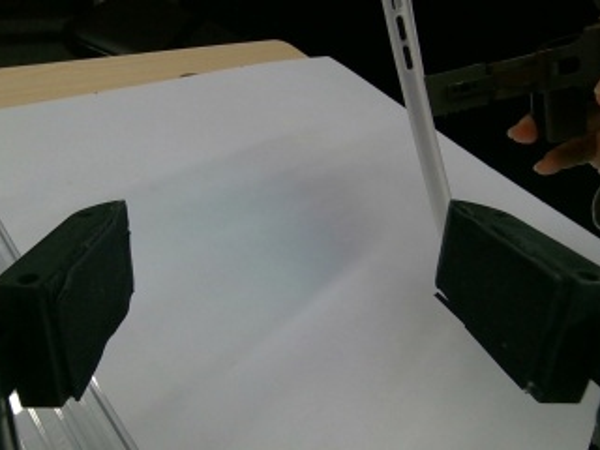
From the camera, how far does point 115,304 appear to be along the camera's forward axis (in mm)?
85

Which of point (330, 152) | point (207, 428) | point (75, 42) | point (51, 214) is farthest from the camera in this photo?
point (75, 42)

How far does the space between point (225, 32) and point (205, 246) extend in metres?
0.920

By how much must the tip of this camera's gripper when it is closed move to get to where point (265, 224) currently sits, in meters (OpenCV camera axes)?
(-0.029, -0.003, 0.236)

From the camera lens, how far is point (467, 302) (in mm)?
96

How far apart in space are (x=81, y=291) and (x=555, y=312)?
8.4cm

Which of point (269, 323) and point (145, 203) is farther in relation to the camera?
point (145, 203)

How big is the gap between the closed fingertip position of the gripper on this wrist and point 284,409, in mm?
173

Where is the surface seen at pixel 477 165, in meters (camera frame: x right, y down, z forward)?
(0.233, -0.078, 0.562)

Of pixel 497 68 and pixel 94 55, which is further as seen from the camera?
pixel 94 55

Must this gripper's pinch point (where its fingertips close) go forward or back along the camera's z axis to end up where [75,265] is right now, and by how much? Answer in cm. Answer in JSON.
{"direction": "back", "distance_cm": 4.2}

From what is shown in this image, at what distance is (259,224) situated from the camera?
34.6 cm

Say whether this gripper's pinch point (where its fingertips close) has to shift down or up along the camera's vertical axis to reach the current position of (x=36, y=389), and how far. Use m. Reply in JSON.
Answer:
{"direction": "down", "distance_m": 0.027}

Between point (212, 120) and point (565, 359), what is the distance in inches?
15.72

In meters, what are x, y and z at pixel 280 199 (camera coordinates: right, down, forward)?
(-0.019, -0.023, 0.376)

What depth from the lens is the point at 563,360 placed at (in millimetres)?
76

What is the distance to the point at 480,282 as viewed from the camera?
92 millimetres

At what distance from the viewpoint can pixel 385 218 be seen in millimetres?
412

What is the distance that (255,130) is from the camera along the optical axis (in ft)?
1.448

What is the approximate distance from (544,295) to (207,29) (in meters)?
1.107

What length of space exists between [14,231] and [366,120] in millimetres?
426

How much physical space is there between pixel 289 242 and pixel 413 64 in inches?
6.46

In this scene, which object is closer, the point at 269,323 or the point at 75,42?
the point at 269,323

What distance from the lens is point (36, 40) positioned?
156.0cm

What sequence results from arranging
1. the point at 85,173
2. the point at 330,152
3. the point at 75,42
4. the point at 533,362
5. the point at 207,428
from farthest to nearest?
the point at 75,42
the point at 330,152
the point at 85,173
the point at 207,428
the point at 533,362

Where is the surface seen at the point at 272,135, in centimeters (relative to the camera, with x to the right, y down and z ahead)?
(-3.1, -9.8, 44.5)

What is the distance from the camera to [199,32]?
999mm
